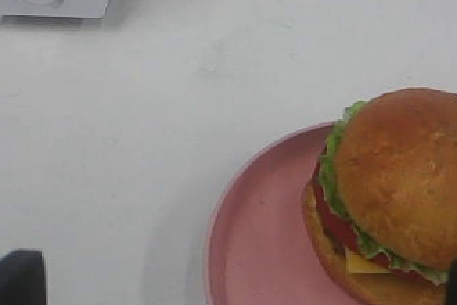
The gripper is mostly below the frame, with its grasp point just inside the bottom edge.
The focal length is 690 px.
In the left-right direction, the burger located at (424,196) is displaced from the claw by 8.1 centimeters to the right.
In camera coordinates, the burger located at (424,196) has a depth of 31.3 centimeters.
